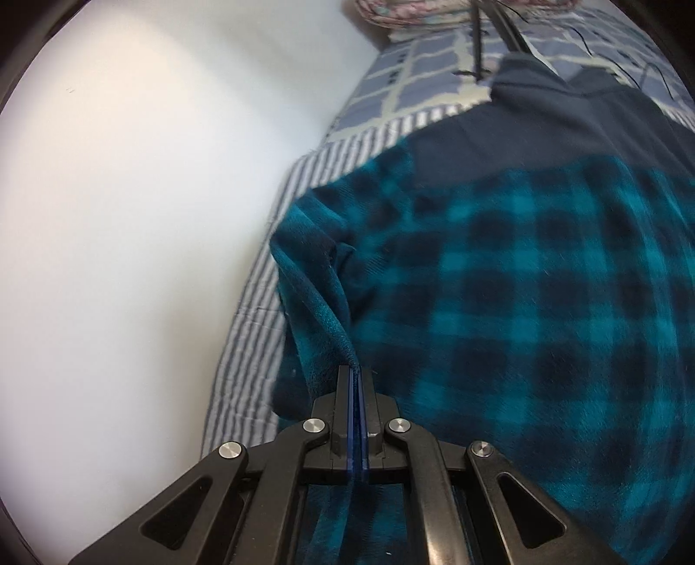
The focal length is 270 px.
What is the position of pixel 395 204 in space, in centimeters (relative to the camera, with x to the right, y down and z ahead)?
(4.1, -8.8, 23.1)

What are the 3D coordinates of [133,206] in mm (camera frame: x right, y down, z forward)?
(-268, -117, 234)

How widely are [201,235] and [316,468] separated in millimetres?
343

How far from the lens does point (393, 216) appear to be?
0.747ft

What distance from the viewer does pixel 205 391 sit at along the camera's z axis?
0.33 m

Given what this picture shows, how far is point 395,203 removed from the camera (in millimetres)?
231

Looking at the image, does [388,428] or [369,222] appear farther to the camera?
[369,222]

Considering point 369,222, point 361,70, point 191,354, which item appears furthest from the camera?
point 361,70

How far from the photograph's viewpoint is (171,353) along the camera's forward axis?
0.29 m

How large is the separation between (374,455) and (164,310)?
0.33 m

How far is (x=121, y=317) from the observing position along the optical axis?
0.24 meters

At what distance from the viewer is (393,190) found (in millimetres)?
237

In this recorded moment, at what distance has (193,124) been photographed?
0.27m

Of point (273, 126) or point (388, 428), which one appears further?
point (273, 126)

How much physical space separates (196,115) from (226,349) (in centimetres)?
34.1

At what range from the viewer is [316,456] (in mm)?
66

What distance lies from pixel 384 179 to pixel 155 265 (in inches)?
11.37
